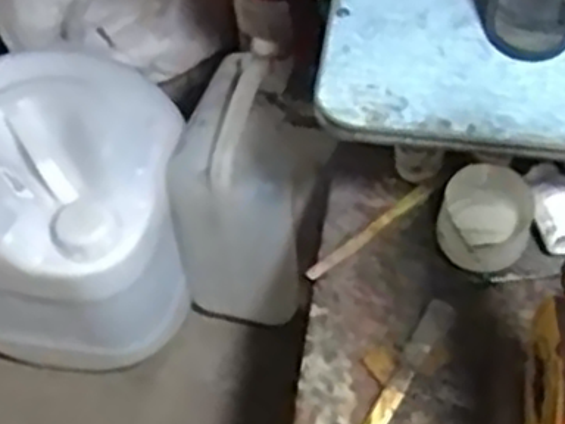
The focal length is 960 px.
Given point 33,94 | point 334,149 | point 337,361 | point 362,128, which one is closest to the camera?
point 362,128

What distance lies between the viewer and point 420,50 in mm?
819

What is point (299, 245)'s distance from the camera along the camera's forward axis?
1195mm

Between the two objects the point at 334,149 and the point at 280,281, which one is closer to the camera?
the point at 334,149

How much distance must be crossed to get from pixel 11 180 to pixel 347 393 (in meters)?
0.49

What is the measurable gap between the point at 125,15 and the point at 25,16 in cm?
14.5

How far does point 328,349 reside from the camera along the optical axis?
0.89 meters

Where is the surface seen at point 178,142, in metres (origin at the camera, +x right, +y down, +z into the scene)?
(-0.117, -0.080, 1.132)

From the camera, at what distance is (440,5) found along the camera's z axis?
84.6 cm

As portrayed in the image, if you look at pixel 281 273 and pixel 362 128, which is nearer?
pixel 362 128

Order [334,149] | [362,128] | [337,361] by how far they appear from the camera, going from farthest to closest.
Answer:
[334,149] → [337,361] → [362,128]

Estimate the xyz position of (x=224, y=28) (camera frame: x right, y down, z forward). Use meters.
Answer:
(-0.086, -0.278, 1.479)

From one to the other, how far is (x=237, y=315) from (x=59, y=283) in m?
0.30

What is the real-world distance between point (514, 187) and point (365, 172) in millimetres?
159

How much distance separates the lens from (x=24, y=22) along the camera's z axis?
1.49m

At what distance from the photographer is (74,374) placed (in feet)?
4.25

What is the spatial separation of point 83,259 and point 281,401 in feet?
1.10

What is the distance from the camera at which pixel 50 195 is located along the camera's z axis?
3.675ft

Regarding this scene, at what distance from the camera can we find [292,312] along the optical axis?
128.9 centimetres

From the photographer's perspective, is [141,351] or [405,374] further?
[141,351]

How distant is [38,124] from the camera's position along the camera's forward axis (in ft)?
3.78

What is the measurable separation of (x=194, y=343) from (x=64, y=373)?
0.558 ft

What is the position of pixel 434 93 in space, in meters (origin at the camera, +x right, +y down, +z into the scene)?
(0.128, -0.100, 0.795)
